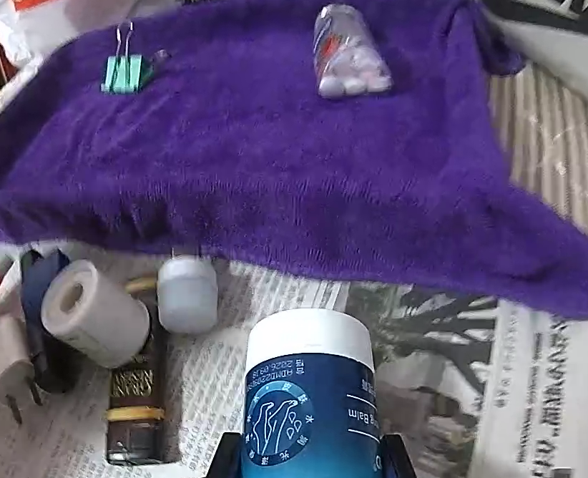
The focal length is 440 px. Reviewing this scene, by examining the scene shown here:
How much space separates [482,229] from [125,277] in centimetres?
15.3

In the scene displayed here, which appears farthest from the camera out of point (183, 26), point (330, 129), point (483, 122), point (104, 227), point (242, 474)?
point (183, 26)

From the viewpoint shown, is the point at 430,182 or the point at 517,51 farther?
the point at 517,51

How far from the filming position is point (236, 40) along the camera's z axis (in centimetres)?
31.5

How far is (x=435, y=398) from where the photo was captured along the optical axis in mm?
134

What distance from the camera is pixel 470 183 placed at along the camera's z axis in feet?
0.460

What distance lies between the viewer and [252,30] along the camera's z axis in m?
0.310

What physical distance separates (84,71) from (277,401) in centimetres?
35.7

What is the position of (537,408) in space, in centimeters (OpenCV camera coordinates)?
(8.2, 5.3, 12.3)

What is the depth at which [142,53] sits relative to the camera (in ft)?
1.102

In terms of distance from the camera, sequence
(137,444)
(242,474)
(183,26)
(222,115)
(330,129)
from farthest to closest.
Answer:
1. (183,26)
2. (222,115)
3. (330,129)
4. (137,444)
5. (242,474)

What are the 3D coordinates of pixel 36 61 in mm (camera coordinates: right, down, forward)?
(-298, -226, 426)

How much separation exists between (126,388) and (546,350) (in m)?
0.154

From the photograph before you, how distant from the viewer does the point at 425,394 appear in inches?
5.33

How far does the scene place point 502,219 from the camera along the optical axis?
0.135m

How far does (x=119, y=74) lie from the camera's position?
0.303m

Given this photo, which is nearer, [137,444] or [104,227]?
[137,444]

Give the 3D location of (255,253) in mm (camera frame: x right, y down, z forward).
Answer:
(-16, 6, 176)

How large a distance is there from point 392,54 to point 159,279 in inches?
8.13

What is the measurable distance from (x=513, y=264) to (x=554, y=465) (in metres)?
0.071

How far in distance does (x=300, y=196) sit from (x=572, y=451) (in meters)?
0.128

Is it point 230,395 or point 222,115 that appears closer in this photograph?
point 230,395

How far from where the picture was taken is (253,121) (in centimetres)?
24.1
